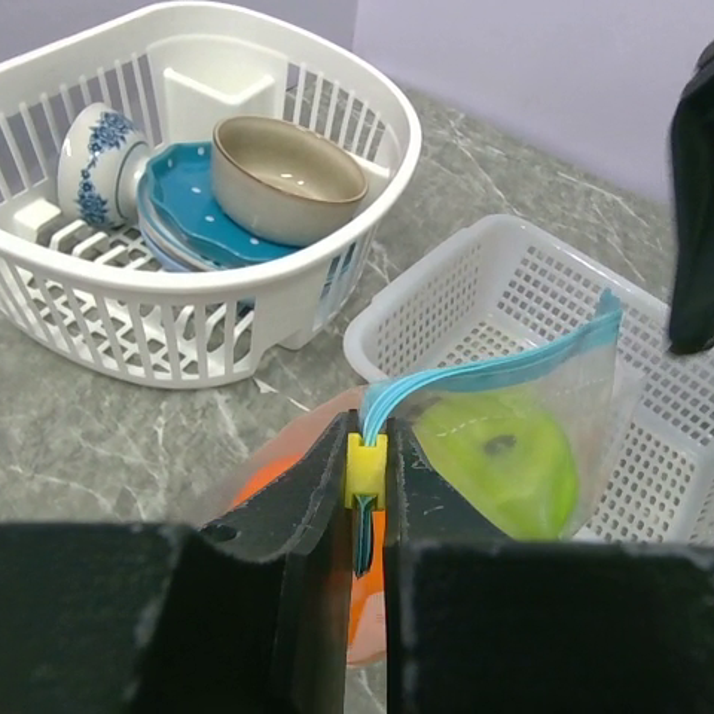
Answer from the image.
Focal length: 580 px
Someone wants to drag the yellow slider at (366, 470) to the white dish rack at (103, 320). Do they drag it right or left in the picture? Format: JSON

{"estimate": "left"}

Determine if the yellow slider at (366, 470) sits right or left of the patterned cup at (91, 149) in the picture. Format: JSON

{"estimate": "right"}

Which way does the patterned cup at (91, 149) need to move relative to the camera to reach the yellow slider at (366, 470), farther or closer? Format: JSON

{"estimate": "closer"}

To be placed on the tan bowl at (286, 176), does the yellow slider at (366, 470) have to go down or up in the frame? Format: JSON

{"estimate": "up"}

